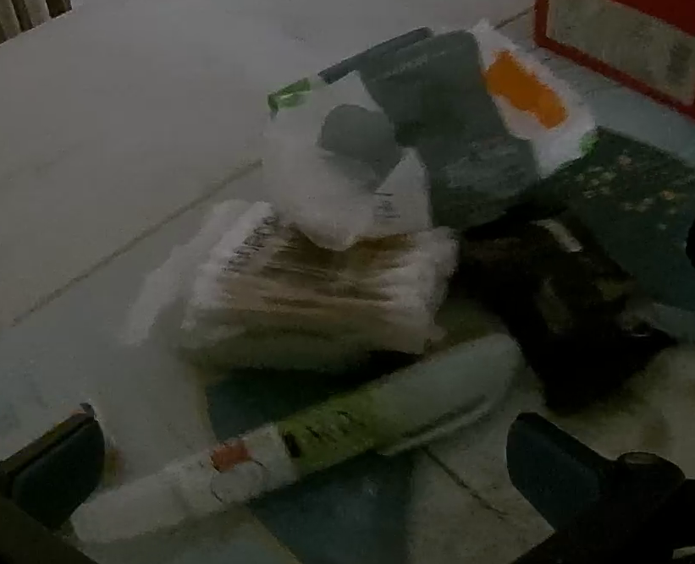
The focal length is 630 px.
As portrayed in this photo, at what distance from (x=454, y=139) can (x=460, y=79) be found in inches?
1.00

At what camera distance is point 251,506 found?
0.584ft

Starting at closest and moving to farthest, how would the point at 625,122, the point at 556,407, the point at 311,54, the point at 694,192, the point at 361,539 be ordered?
the point at 361,539 < the point at 556,407 < the point at 694,192 < the point at 625,122 < the point at 311,54

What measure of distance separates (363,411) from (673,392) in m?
0.107

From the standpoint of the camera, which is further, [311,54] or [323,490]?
[311,54]

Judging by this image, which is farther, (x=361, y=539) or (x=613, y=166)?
(x=613, y=166)

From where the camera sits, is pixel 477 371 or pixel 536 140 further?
pixel 536 140

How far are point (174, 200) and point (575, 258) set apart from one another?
174 mm

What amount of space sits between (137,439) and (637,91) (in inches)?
12.10

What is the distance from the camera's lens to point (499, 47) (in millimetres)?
218

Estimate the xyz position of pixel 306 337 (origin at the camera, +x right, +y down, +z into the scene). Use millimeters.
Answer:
(-12, 17, 189)

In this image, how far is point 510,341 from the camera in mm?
194

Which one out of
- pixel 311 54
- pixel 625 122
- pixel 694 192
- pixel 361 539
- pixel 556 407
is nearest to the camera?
pixel 361 539

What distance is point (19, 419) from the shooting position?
201 millimetres

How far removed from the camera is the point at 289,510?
0.177 metres

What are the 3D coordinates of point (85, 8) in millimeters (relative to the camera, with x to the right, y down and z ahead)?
(-215, -228, 459)

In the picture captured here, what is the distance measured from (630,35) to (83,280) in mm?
301

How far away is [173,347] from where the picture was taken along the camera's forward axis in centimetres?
22.0

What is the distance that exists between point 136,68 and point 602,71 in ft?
0.932

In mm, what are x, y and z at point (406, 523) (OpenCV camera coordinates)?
(18, 69, 172)

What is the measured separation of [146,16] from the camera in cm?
42.7

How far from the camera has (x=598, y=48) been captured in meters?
0.325

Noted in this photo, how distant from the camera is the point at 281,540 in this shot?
0.560 feet
